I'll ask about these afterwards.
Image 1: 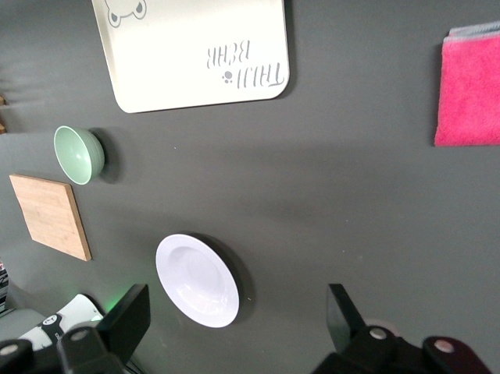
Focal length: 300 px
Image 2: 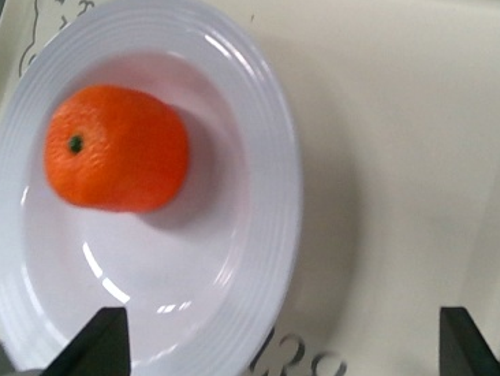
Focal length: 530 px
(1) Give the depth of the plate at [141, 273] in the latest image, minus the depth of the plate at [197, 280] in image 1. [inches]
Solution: -13.4 inches
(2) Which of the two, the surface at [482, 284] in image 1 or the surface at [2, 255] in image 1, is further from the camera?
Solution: The surface at [2, 255] in image 1
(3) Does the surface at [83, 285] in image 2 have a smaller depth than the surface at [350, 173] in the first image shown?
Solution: Yes
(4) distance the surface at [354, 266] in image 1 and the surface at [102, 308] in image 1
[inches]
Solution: Approx. 34.5 inches
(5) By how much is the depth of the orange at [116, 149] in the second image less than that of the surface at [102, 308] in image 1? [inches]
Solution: 28.4 inches
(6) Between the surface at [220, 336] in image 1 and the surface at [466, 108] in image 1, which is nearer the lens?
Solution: The surface at [466, 108] in image 1
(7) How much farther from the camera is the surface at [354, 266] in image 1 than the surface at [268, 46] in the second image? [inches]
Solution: 7.3 inches
